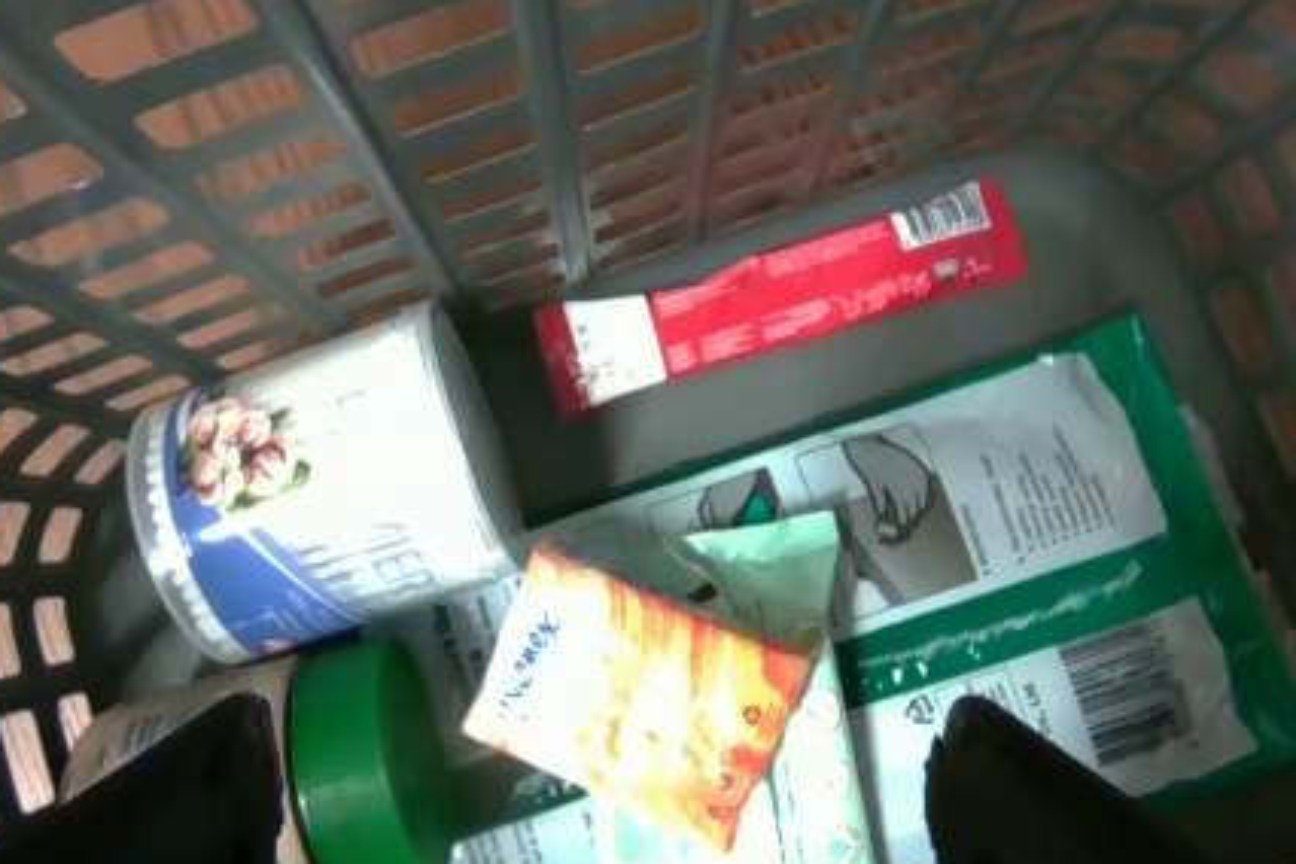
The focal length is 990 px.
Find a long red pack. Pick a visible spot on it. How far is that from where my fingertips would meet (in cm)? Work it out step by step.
Where the fingertips would meet: pixel (586, 749), depth ≈ 9.5 cm
Long red pack: pixel (938, 247), depth ≈ 31.4 cm
Ahead = object depth - fingertip depth = 31.4 - 9.5 = 21.9 cm
Right of the fingertips ≈ 11.0 cm
Down from the fingertips ≈ -8.2 cm
Distance = √(ahead² + right² + down²) = √(21.9² + 11.0² + (-8.2)²) = 25.8 cm
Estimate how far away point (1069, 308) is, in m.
0.316
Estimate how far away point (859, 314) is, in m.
0.313
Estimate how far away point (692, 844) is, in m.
0.266
